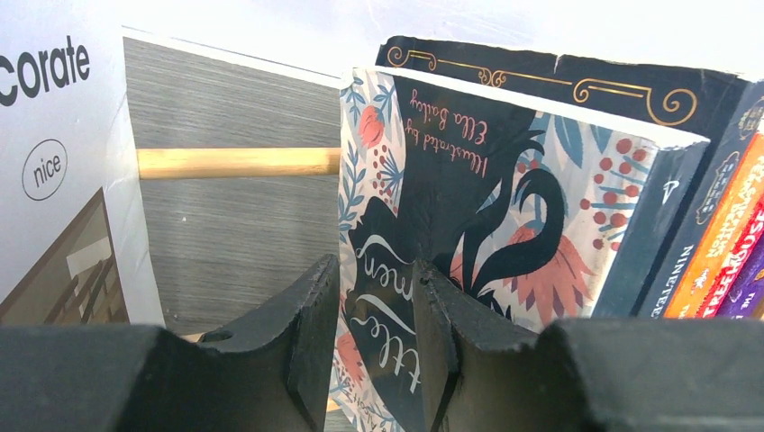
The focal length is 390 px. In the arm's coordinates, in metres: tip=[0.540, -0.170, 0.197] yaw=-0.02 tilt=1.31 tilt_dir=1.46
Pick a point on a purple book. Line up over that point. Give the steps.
Purple book: at (746, 292)
Spot straight below the gripper: (370, 269)
Gap right in the picture ≈ 0.141 m
Gap up in the picture ≈ -0.009 m
Picture right, in the arm's axes = (cos(yaw), sin(yaw)) = (cos(-0.02), sin(-0.02)) = (1.000, -0.020)
Picture up, in the arm's axes = (-sin(yaw), cos(yaw)) = (0.020, 1.000)
Move = gap right × picture right + gap up × picture up = 0.141 × (1.000, -0.020) + (-0.009) × (0.020, 1.000) = (0.141, -0.012) m
Target = tip + move = (0.540, -0.170) + (0.141, -0.012) = (0.681, -0.182) m
Distance to move = √(0.141² + (-0.012)²) = 0.142 m
Already lined up (within 0.02 m)? 0.142 ≥ 0.02, so no
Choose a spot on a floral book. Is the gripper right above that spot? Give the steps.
Floral book: at (497, 179)
Spot straight below the gripper: (370, 269)
Gap right in the picture ≈ 0.014 m
Gap up in the picture ≈ 0.006 m
Picture right, in the arm's axes = (cos(yaw), sin(yaw)) = (cos(-0.02), sin(-0.02)) = (1.000, -0.020)
Picture up, in the arm's axes = (-sin(yaw), cos(yaw)) = (0.020, 1.000)
Move = gap right × picture right + gap up × picture up = 0.014 × (1.000, -0.020) + 0.006 × (0.020, 1.000) = (0.014, 0.006) m
Target = tip + move = (0.540, -0.170) + (0.014, 0.006) = (0.554, -0.164) m
Distance to move = √(0.014² + 0.006²) = 0.015 m
Lined up (within 0.02 m)? 0.015 < 0.02, so yes
